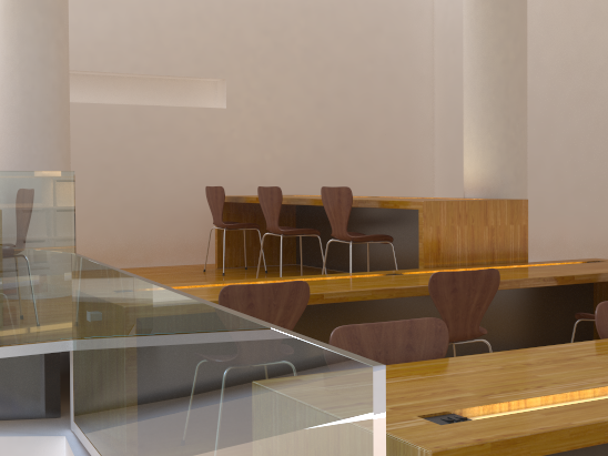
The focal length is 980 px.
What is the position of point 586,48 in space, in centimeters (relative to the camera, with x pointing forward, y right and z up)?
(783, 230, 147)

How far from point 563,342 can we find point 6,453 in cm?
323

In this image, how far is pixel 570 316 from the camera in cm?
594

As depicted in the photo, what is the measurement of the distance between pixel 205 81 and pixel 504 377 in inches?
274

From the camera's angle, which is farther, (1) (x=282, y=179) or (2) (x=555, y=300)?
(1) (x=282, y=179)

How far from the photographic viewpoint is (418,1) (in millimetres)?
9722

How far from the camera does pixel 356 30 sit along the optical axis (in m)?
9.42

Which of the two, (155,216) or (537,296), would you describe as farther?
(155,216)

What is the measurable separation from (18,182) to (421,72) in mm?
5945

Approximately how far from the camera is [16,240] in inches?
177

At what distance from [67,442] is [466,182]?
10.2 ft

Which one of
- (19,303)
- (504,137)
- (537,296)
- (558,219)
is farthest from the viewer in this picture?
(558,219)

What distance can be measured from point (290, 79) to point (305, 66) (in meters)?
0.21

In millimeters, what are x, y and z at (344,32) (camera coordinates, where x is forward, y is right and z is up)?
(9364, 387, 1863)

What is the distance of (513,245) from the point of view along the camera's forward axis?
19.0ft

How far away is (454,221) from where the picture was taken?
5598mm

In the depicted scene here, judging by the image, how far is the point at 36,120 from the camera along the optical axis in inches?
247

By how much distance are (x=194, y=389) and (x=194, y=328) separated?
169mm

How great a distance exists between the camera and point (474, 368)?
2.53m

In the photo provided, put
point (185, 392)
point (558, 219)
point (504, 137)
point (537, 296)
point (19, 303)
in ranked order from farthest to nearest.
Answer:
point (558, 219) → point (504, 137) → point (537, 296) → point (19, 303) → point (185, 392)

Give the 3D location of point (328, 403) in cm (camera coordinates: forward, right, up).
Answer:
(189, 5, -33)

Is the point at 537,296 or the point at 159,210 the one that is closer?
the point at 537,296

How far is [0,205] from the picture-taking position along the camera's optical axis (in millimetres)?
4468
